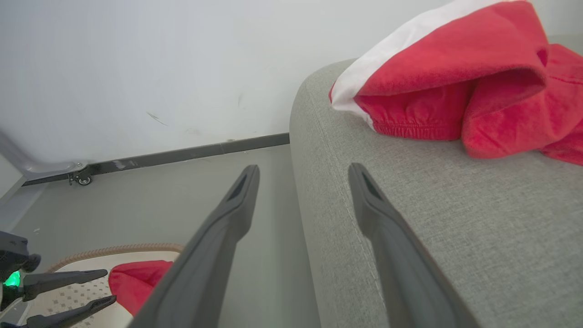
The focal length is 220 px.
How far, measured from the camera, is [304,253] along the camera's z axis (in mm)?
510

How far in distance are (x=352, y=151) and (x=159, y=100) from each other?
649mm

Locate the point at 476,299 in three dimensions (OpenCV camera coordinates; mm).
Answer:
(102, 74, 119)

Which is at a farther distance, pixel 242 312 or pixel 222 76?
pixel 222 76

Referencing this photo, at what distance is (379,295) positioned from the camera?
14.7 cm

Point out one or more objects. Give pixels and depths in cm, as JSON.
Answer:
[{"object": "caster wheel", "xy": [82, 181], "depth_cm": 75.2}, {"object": "grey seat", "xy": [433, 219], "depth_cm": 15.3}]

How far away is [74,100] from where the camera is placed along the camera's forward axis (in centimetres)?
62.5

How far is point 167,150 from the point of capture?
78.2cm

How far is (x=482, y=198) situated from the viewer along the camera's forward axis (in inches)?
5.90

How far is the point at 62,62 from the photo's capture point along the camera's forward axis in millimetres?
555

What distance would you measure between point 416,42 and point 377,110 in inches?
2.15

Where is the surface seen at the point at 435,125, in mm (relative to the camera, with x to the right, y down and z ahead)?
(114, -30, 177)

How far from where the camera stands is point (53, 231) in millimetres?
632

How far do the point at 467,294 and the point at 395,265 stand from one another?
99 millimetres

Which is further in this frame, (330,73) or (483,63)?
(330,73)

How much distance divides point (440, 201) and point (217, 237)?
156mm

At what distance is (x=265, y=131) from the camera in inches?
30.66

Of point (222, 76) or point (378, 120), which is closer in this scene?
point (378, 120)
